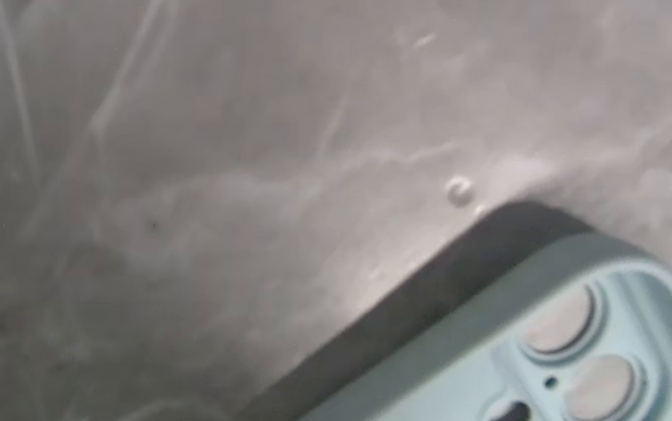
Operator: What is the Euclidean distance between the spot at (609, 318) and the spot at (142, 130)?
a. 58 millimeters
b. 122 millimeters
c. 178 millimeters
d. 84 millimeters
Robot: d
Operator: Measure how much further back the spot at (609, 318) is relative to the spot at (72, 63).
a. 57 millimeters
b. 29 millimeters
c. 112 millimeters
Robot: b
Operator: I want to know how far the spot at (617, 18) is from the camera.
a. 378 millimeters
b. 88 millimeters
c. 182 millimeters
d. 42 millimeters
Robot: b
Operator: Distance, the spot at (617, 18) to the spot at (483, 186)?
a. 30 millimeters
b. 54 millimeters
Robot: a
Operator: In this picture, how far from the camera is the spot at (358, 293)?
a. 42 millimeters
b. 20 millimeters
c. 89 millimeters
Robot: c
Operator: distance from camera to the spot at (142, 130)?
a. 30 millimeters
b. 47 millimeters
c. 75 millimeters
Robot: c
